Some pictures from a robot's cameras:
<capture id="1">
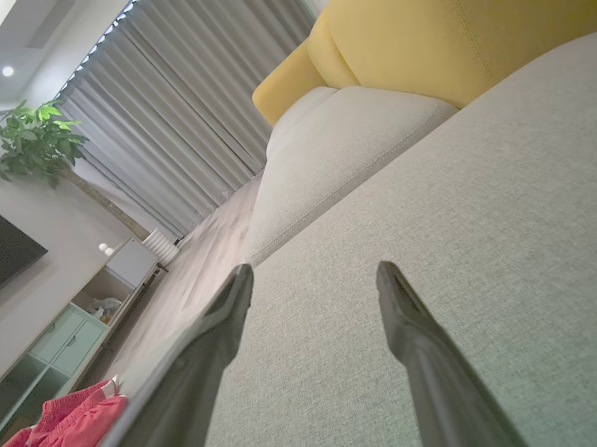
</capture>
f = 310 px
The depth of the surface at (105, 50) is 3.314 m.
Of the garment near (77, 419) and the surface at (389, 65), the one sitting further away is the surface at (389, 65).
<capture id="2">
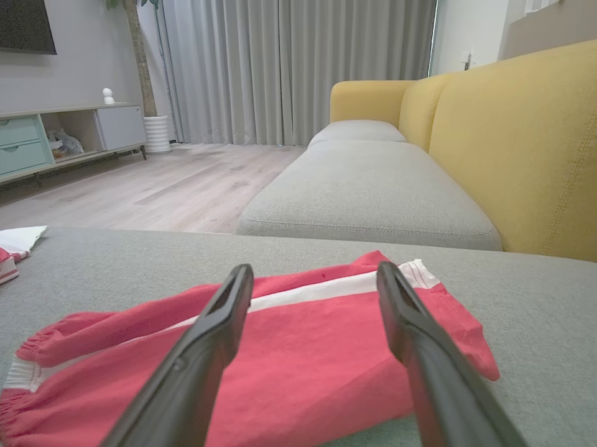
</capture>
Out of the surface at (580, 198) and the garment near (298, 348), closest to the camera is the garment near (298, 348).
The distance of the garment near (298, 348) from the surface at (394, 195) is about 0.545 m.
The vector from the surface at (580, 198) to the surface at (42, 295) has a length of 0.748 m.
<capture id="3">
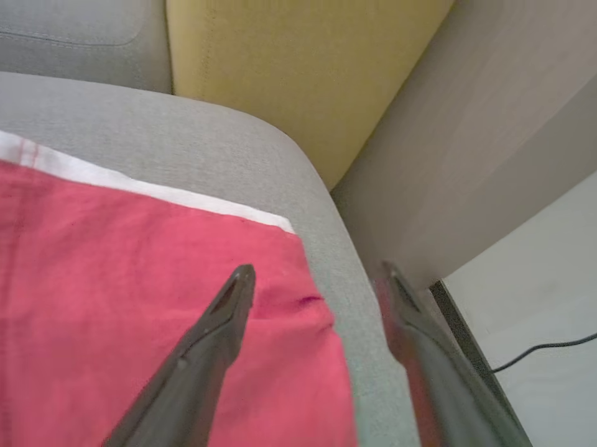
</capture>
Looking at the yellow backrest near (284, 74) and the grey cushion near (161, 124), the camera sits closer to the grey cushion.
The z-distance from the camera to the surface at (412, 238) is 0.499 m.
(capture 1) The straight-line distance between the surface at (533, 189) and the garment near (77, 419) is 0.554 m.
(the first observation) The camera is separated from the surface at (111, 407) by 0.391 m.
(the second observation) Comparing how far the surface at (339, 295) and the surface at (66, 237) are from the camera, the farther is the surface at (66, 237).
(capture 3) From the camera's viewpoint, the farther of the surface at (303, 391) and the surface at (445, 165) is the surface at (445, 165).
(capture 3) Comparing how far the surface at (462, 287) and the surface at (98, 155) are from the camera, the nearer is the surface at (98, 155).
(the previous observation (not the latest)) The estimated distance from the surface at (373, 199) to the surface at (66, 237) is 0.558 m.
